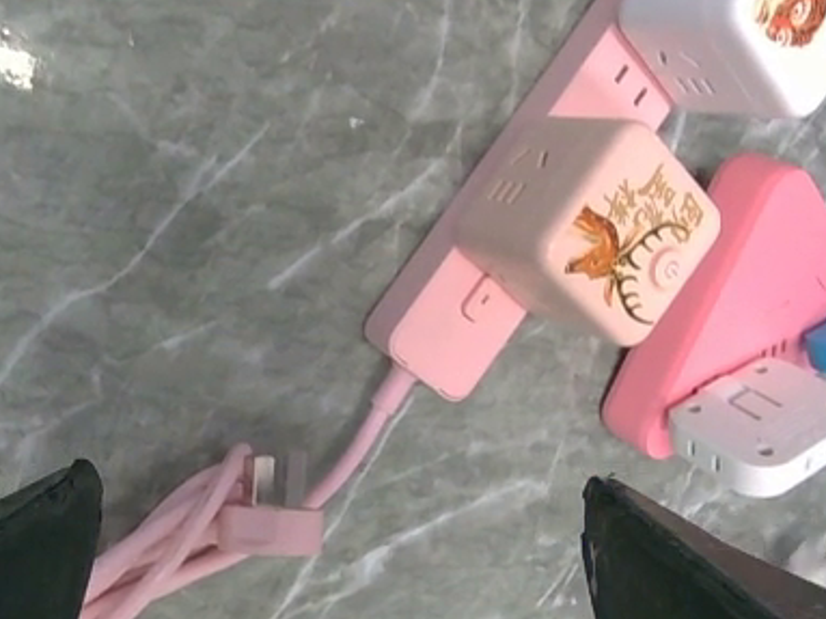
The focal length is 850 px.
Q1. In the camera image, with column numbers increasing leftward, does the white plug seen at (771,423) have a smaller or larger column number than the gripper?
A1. Smaller

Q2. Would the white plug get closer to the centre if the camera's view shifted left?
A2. No

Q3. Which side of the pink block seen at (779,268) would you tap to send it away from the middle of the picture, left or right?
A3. Left

